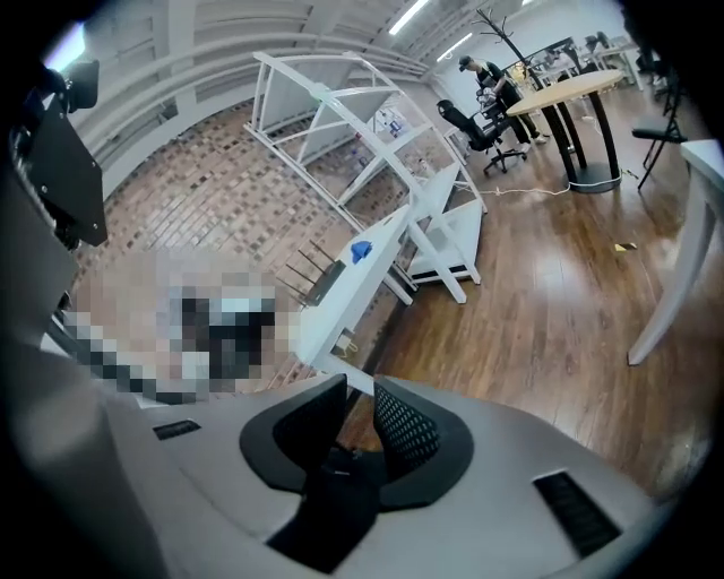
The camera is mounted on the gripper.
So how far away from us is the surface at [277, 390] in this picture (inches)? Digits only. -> 3.1
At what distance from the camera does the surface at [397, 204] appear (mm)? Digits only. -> 1642
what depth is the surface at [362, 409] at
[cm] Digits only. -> 113.7
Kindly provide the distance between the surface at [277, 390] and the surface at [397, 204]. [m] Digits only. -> 1.863
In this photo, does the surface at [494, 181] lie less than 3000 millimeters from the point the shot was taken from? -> Yes
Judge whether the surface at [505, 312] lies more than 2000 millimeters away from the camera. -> No
